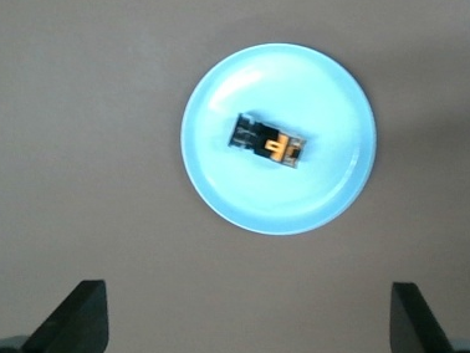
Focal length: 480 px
**Question:** Check whether the width of the light blue plate at x=287, y=85 is under 40 centimeters.
**Answer:** yes

**Question:** Give me the range from the camera to the light blue plate at x=287, y=85. (Unit: centimeters) No need to be exact.
**Answer:** 47 centimeters

